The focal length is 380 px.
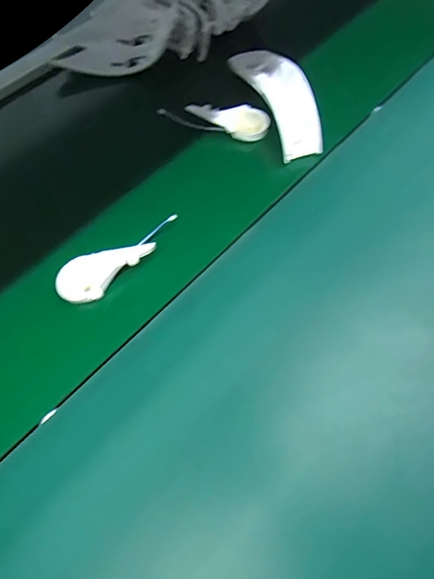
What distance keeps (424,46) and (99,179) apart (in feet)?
2.13

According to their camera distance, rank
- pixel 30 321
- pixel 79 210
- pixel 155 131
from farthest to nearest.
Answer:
pixel 79 210, pixel 155 131, pixel 30 321

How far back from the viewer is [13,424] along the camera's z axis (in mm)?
409

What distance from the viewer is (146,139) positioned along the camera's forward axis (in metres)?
0.70

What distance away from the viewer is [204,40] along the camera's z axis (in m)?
0.53

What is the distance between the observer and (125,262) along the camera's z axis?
0.36 meters

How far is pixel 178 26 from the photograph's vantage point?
527 mm

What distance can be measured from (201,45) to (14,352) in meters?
0.47

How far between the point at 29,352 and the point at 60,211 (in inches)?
16.95

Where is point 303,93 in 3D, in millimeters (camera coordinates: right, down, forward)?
(96, -218, 427)

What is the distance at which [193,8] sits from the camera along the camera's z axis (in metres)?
0.53

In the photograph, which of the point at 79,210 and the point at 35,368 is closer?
the point at 35,368

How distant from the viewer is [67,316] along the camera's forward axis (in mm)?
441

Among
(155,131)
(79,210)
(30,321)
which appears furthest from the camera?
(79,210)

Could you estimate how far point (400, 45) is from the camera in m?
0.76

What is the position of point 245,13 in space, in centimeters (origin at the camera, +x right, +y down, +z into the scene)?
(4.1, -39.4, 54.9)

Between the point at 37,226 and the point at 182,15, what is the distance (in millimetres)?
469

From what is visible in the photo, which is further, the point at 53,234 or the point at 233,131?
the point at 53,234

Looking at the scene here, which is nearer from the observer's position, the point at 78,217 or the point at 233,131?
the point at 233,131

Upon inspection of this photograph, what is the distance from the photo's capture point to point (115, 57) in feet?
1.80

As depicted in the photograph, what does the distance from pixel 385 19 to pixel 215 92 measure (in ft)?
1.30

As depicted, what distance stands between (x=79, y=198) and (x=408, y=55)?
0.71 meters

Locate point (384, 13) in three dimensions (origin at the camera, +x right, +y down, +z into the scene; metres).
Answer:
(0.333, -0.546, 0.761)
